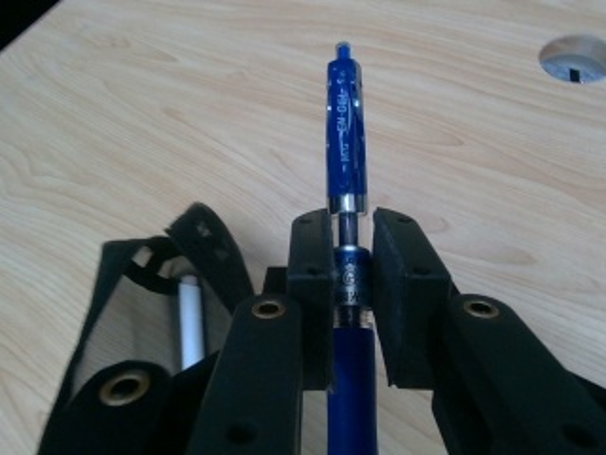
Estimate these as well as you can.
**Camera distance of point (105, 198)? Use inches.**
12.8 inches

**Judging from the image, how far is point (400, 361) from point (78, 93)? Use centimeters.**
43.0 centimeters

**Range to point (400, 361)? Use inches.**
3.1 inches

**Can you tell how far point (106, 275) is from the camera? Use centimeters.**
20.5 centimeters

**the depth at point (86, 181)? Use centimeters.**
34.0 centimeters

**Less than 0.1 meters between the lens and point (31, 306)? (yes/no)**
No

